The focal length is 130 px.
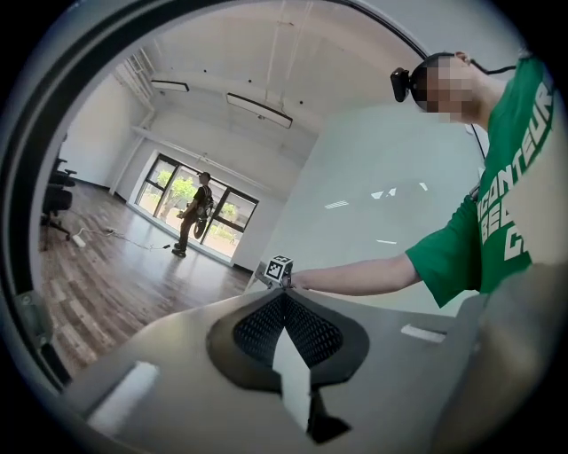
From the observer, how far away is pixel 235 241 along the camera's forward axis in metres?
3.44

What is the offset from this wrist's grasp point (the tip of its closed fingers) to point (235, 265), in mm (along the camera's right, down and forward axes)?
(-1241, 1008, 3108)

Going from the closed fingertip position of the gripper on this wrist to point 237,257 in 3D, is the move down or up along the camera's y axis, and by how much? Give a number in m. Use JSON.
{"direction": "down", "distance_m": 0.800}

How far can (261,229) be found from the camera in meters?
3.35

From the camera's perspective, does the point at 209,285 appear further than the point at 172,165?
No

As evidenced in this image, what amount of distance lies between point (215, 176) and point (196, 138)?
1.26 m

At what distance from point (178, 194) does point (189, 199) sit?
39.1cm

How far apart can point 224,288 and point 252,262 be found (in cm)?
121.3

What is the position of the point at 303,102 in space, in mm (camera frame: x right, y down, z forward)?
(355, -2274, 1970)

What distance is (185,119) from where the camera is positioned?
2.85 meters

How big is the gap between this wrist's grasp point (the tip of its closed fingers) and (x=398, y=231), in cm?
71.9

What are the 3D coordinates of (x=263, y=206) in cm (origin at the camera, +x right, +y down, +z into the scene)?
(-53.9, -46.5, 340.6)

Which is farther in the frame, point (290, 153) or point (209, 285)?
point (290, 153)

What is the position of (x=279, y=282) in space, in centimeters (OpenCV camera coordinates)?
(-1.7, 20.4, 44.2)

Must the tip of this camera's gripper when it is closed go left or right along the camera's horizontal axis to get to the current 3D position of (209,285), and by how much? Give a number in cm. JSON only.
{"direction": "left", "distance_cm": 121.9}

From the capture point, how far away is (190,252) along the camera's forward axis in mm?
2639

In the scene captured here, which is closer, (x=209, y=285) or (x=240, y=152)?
(x=209, y=285)

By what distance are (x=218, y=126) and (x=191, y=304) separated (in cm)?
422.4

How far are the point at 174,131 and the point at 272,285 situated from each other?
16.108ft

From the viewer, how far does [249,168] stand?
128.26 inches

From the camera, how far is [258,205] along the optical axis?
3.40 metres

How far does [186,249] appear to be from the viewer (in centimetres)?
265.3

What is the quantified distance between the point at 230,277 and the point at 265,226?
146.8 centimetres

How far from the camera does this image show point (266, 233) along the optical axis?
10.995 ft

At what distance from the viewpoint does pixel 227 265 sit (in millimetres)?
3102
